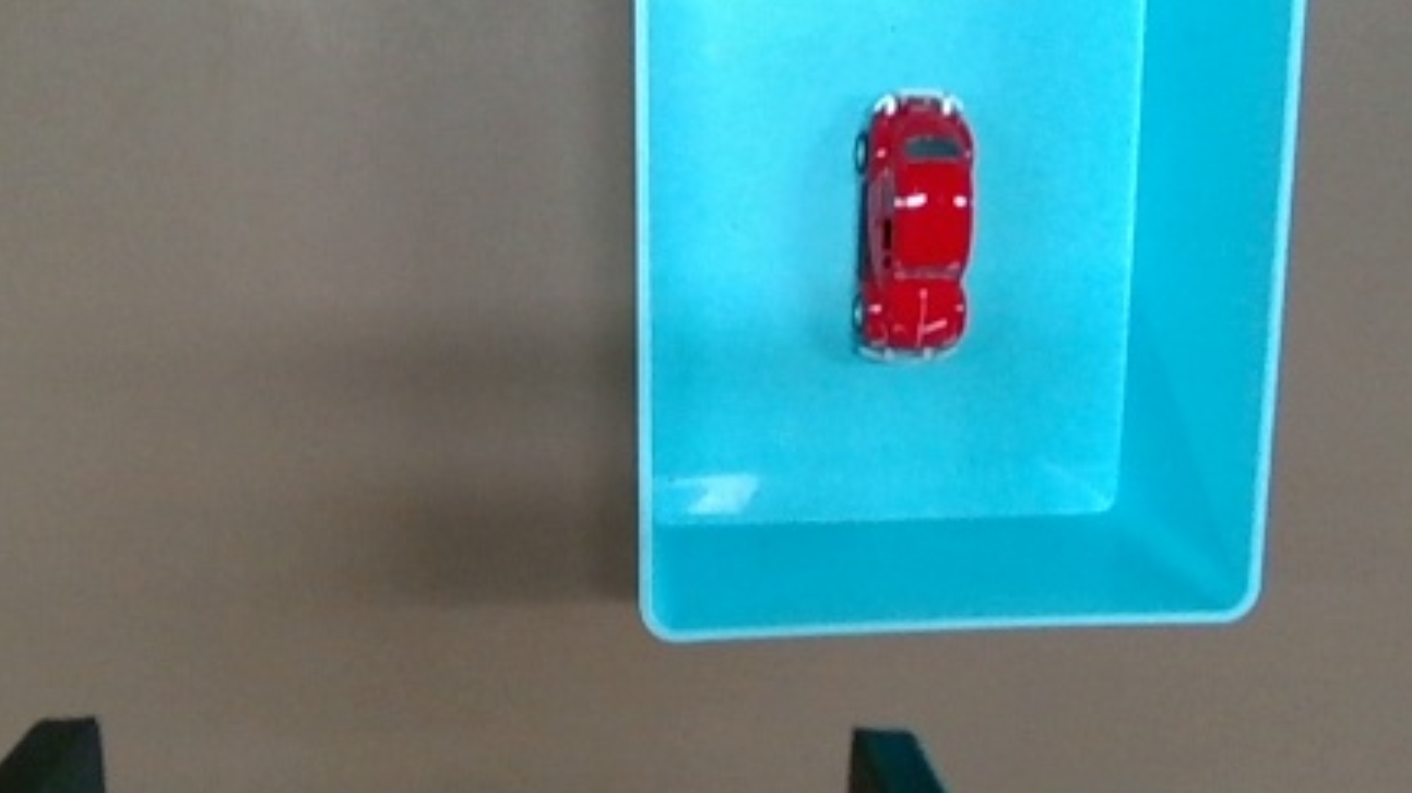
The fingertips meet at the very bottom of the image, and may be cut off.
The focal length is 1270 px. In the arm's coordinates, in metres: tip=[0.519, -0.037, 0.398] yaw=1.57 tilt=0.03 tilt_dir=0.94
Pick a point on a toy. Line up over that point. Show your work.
Toy: at (915, 139)
Going straight down, the gripper lands at: (518, 316)
Gap right in the picture: about 0.165 m
Gap up in the picture: about 0.076 m
Picture right, in the arm's axes = (cos(yaw), sin(yaw)) = (cos(1.57), sin(1.57)) = (0.001, 1.000)
Picture up, in the arm's axes = (-sin(yaw), cos(yaw)) = (-1.000, 0.001)
Move = gap right * picture right + gap up * picture up = 0.165 * (0.001, 1.000) + 0.076 * (-1.000, 0.001) = (-0.076, 0.165) m
Target = tip + move = (0.519, -0.037) + (-0.076, 0.165) = (0.443, 0.128) m
Length of the move = sqrt((-0.076)^2 + 0.165^2) = 0.182 m
Lined up before the move (within 0.02 m)? 0.182 >= 0.02, so no
